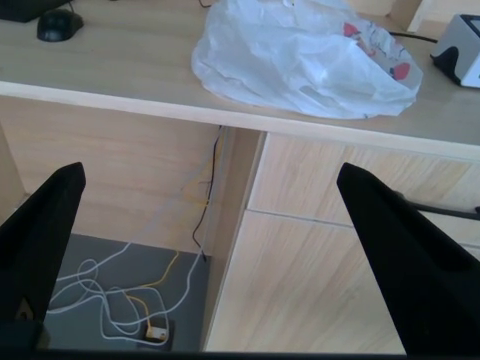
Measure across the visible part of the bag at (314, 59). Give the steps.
Physical span ≈ 28.9 cm
Edge pixels: (192, 59), (412, 59)
Span in the image = 412 - 192 = 220 px
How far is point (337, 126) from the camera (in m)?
0.357
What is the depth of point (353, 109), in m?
0.344
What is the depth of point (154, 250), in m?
1.332
